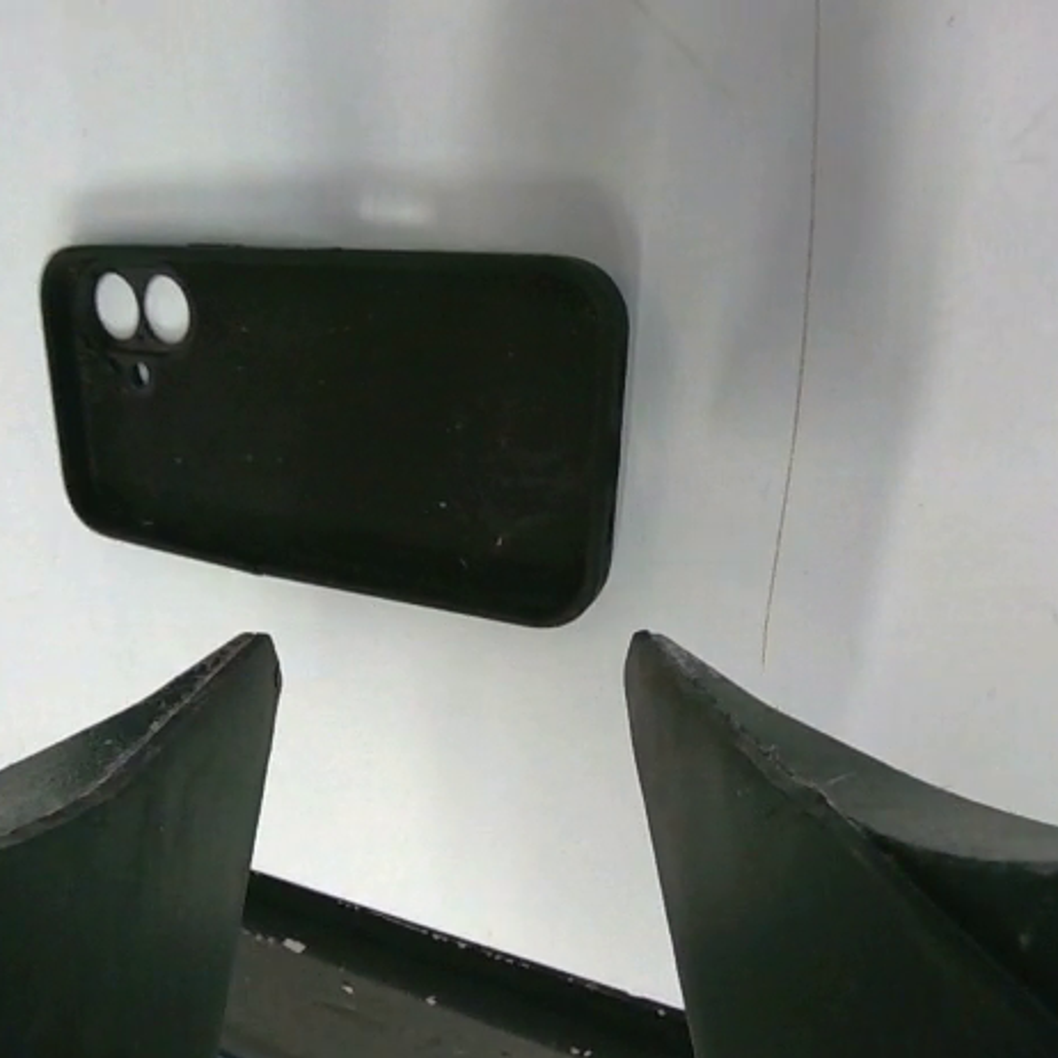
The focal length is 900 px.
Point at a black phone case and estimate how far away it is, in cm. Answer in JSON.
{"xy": [388, 424], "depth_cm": 20.0}
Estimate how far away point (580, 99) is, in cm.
17.0
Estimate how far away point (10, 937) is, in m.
0.062
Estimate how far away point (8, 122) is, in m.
0.238
